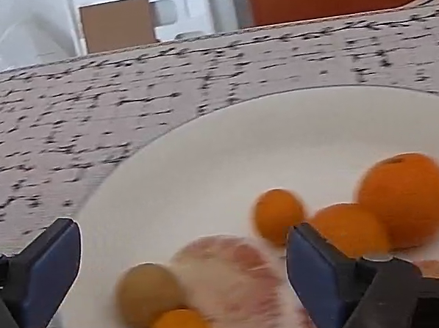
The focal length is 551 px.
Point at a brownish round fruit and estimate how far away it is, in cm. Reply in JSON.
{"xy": [149, 297], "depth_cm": 19.8}
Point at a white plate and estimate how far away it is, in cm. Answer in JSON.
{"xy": [312, 122], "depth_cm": 28.0}
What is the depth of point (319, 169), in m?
0.267
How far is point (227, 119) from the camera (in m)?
0.289
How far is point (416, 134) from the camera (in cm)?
24.9
